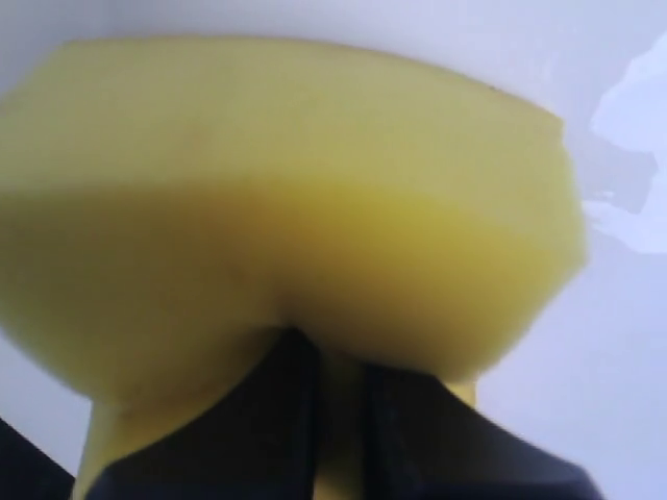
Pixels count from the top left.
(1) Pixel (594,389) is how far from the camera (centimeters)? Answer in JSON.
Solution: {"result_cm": 15.5}
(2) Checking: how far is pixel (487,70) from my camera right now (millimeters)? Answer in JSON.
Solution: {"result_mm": 120}
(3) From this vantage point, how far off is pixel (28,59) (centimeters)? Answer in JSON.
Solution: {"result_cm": 14.1}
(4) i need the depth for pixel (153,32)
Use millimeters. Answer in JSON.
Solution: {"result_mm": 131}
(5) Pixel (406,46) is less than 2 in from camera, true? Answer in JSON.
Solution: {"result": false}
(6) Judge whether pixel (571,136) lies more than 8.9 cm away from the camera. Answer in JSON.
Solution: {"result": true}
